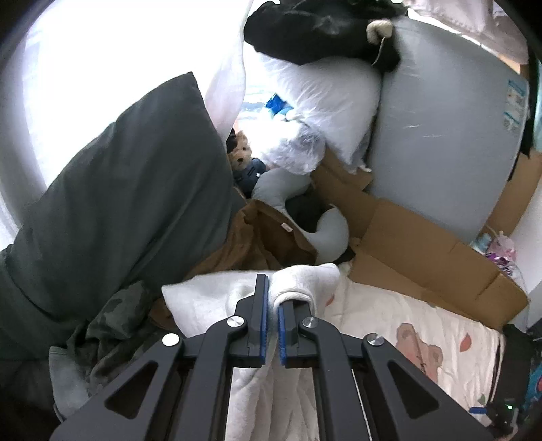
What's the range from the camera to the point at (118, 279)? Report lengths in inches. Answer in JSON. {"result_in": 11.0}
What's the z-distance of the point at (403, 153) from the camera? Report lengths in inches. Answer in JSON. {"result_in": 18.3}
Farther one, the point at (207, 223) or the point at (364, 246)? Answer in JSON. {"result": "point at (364, 246)"}
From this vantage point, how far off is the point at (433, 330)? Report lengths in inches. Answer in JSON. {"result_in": 16.8}
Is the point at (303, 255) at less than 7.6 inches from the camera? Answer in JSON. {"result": false}
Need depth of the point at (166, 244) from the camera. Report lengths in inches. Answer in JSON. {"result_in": 13.5}
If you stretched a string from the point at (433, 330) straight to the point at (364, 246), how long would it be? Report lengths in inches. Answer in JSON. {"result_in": 14.9}
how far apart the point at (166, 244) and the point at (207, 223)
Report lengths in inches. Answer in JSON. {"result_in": 3.7}
